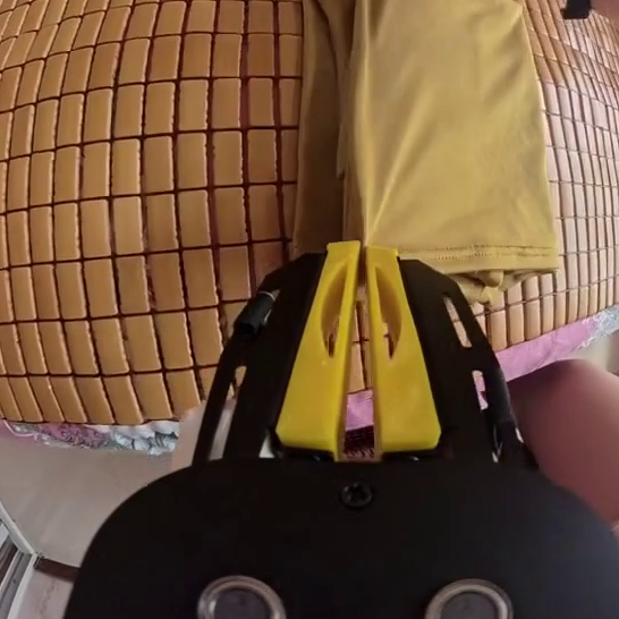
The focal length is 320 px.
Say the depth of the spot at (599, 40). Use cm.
22.0 centimeters
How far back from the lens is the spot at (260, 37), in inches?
7.0 inches
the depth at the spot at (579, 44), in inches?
8.5 inches
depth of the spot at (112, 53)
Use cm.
16.2 centimeters
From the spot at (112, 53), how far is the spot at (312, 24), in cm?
15.4 centimeters
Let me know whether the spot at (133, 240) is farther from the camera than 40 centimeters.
No
